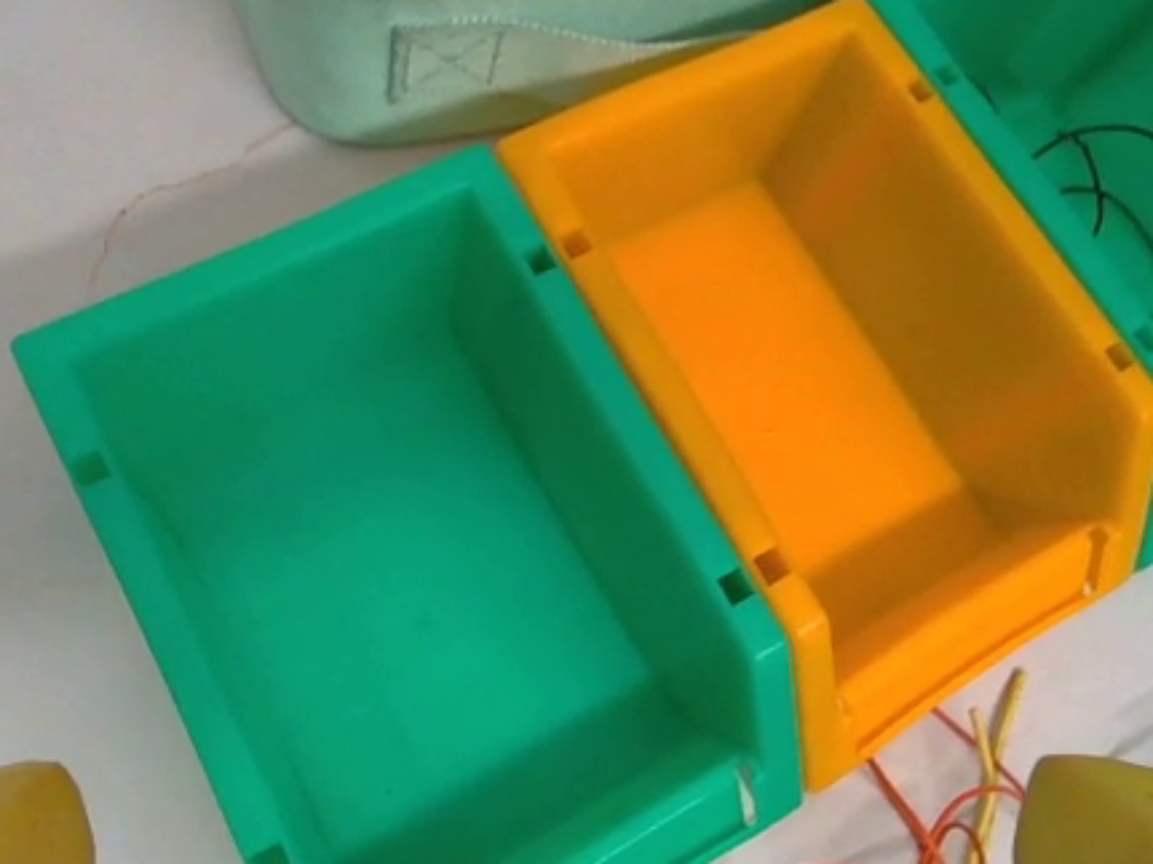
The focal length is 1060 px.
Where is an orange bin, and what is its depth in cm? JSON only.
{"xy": [916, 423], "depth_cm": 33.6}
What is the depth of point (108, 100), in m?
0.333
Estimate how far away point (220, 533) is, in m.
0.293
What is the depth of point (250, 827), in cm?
20.3
